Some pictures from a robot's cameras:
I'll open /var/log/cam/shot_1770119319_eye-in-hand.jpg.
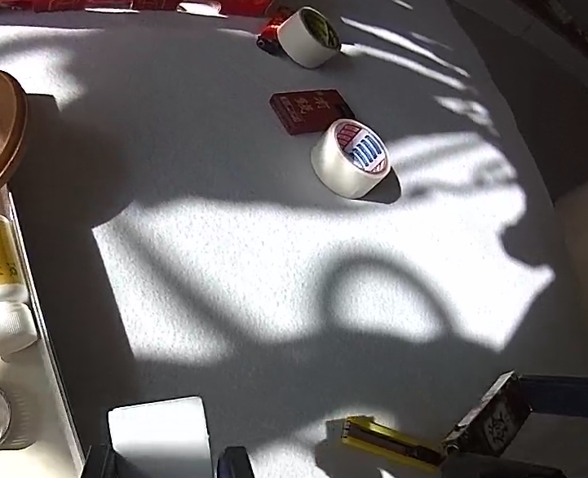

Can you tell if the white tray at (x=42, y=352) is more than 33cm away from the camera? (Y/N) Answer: N.
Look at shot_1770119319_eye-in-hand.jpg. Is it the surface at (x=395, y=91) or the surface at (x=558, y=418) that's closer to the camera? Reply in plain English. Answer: In the comparison between the surface at (x=395, y=91) and the surface at (x=558, y=418), the closer to the camera is the surface at (x=558, y=418).
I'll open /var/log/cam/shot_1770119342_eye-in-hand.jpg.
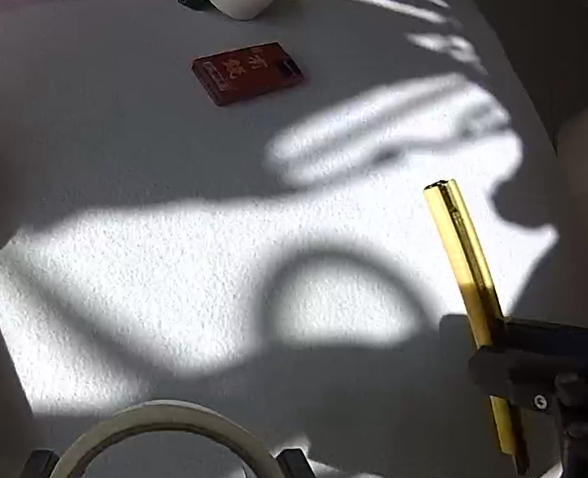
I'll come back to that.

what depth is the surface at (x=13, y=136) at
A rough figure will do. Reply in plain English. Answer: The camera is separated from the surface at (x=13, y=136) by 24cm.
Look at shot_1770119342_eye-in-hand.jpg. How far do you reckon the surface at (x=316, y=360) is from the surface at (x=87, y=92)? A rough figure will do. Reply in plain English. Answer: The distance of the surface at (x=316, y=360) from the surface at (x=87, y=92) is about 20cm.
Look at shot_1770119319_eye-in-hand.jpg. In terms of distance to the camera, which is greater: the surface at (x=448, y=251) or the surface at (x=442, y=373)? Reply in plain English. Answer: Comparing the surface at (x=442, y=373) and the surface at (x=448, y=251), the more distant object is the surface at (x=448, y=251).
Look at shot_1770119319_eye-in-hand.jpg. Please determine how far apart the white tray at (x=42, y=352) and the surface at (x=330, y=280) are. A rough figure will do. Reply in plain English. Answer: As the crow flies, the white tray at (x=42, y=352) to the surface at (x=330, y=280) is 19cm.
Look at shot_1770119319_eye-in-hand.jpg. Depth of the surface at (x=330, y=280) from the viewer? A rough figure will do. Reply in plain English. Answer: From where the picture was taken, the surface at (x=330, y=280) is about 33cm away.
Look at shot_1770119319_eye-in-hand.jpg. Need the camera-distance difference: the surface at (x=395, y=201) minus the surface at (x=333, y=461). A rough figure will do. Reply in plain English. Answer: Relative to the camera, the surface at (x=395, y=201) is deeper than the surface at (x=333, y=461) by 13cm.
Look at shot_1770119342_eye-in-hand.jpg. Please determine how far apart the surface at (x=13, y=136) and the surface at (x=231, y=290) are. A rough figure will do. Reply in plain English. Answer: The real-world distance between the surface at (x=13, y=136) and the surface at (x=231, y=290) is approximately 15cm.
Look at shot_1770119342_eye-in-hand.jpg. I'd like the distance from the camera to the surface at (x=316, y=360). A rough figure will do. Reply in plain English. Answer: The distance between the lens and the surface at (x=316, y=360) is 27cm.
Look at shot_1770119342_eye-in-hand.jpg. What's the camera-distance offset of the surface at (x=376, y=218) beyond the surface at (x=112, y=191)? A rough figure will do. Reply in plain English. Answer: Along the optical axis, the surface at (x=376, y=218) lies beyond the surface at (x=112, y=191) by 7cm.
